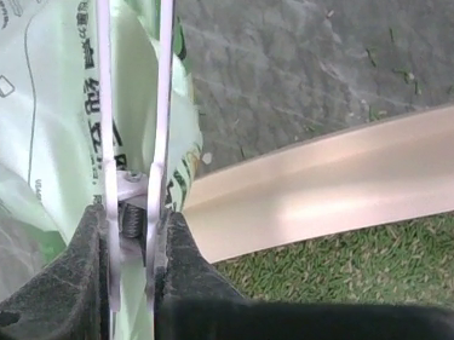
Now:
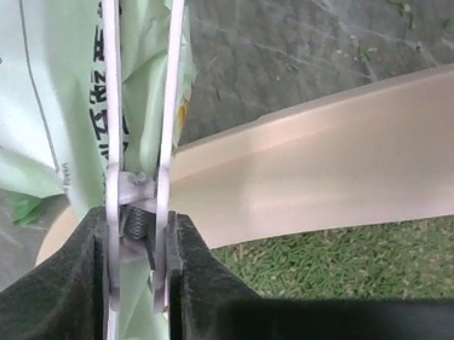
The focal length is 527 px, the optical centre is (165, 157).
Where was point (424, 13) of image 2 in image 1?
[428, 81]
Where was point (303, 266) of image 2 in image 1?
hidden
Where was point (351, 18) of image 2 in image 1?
[360, 85]
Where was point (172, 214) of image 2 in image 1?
moved
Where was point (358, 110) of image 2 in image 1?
[360, 142]
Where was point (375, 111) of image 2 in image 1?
[376, 143]
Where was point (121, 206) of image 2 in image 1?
moved
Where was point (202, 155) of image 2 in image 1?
[220, 181]
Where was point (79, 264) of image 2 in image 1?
on the gripper
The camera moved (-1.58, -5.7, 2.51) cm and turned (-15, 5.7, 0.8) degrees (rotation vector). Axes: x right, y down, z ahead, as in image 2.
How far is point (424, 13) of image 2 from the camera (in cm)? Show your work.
In image 1: (428, 81)
Lens distortion: small
Corrected for the turn = (428, 81) rotated by (15, -5.7, -0.8) degrees = (380, -66)
Shift in y = -66 - 13 = -79 px
Pixels from centre = -66 - 157 = -223 px
Depth = (focal length * move down - pixels from centre * move ahead) / shift = (527 * (-5.7) - (-223) * 2.51) / (-79) = (-3003.9 - (-559.73)) / (-79) = -2444.17 / (-79) = 30.9 cm
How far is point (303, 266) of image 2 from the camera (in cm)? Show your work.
In image 1: hidden, so can't triangulate
Depth ~ 33.9 cm
